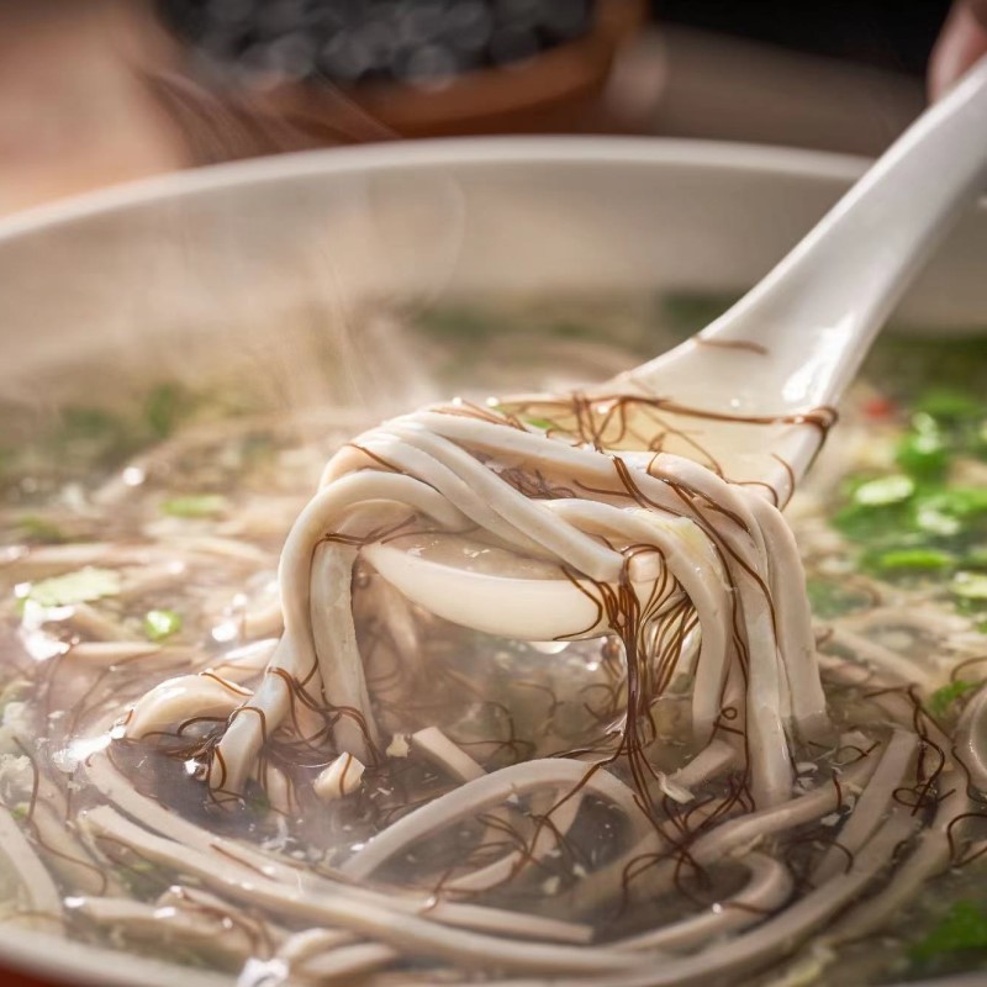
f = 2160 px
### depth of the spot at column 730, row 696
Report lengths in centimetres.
21.3 centimeters

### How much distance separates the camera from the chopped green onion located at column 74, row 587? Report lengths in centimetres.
24.1 centimeters

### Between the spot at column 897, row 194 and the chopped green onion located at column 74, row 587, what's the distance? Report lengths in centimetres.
10.3 centimeters

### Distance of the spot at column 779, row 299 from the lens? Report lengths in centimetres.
23.9 centimeters

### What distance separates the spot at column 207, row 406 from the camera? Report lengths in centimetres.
27.8 centimeters

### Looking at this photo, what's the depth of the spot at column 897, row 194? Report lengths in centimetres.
24.6 centimeters

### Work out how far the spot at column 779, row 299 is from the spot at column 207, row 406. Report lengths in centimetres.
7.9 centimeters

